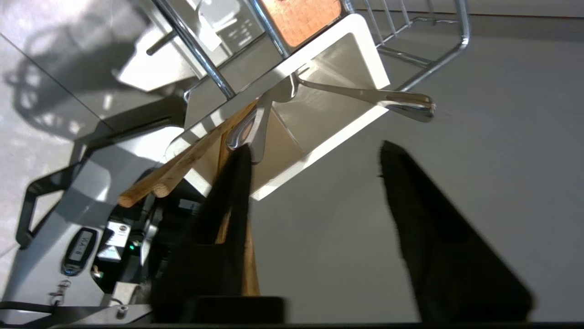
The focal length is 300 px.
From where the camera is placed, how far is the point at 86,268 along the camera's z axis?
36.2 cm

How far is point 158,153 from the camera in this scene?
546 millimetres

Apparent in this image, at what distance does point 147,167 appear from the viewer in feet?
1.829

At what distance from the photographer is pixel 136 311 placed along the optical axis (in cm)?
34.7

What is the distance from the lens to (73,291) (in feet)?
1.109

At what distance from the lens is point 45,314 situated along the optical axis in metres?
0.304

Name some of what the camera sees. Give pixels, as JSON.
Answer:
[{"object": "fork", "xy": [365, 96]}, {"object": "chopsticks", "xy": [182, 166]}]

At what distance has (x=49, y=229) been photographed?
55.8 cm

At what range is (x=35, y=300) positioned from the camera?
309mm
